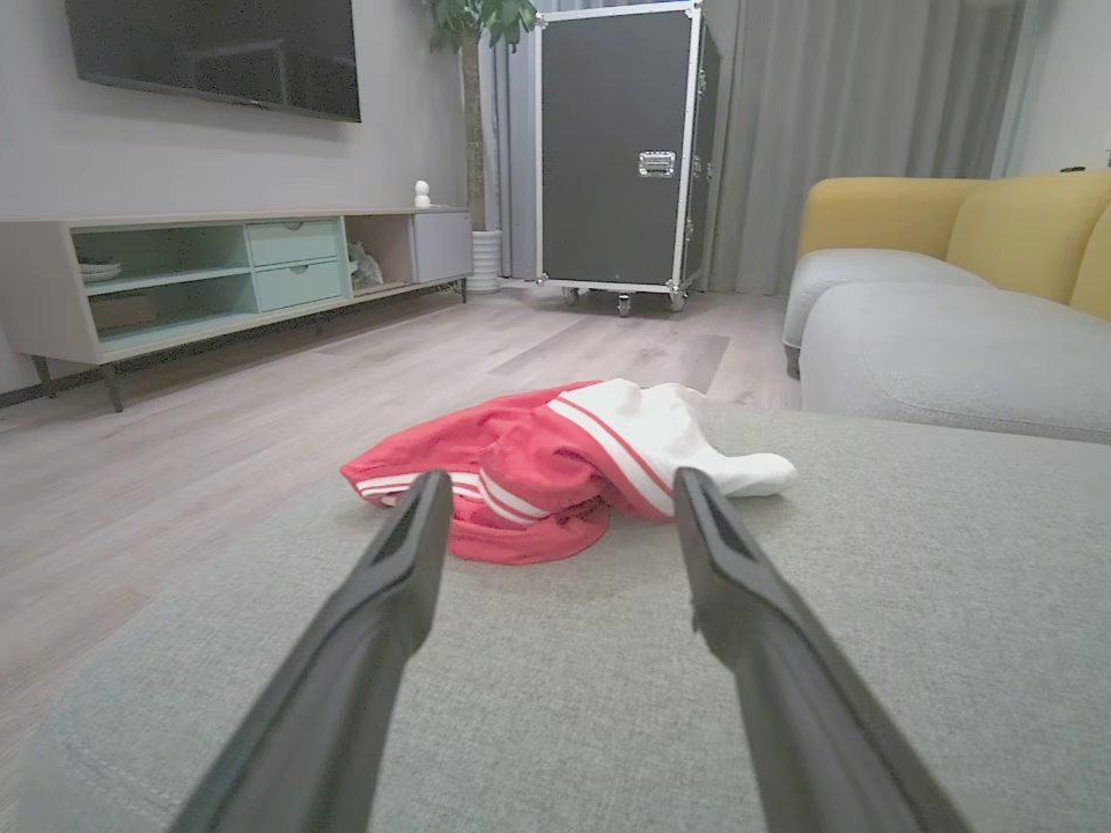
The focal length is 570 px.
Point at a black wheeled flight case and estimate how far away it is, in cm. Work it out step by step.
Location: (618, 152)
Endpoints: (536, 159), (698, 157)
Apparent size = √((698 − 536)² + (159 − 157)²) = 162 px
Actual size ≈ 74.6 cm
Depth = focal length × actual size ÷ apparent size = 570 × 74.6 ÷ 162 = 262.5 cm
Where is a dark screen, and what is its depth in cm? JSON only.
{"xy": [212, 45], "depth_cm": 184.9}
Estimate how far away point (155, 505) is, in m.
1.09
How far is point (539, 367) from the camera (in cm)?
198.9
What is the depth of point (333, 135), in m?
2.52
